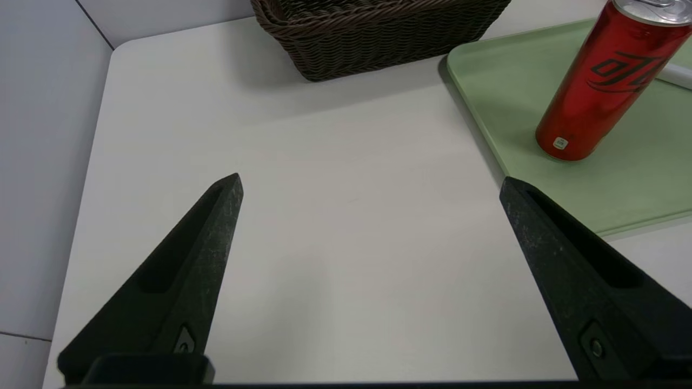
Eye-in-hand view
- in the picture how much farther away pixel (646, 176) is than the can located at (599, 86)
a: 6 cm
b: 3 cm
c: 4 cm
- a: 6 cm
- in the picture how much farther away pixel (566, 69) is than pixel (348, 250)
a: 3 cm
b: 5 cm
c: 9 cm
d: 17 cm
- c: 9 cm
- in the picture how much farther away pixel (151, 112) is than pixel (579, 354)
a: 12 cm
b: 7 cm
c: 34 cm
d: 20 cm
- c: 34 cm
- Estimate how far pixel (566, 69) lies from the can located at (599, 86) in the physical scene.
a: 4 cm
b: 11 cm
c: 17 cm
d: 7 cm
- c: 17 cm
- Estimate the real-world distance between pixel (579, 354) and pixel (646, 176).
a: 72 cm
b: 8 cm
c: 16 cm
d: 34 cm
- d: 34 cm
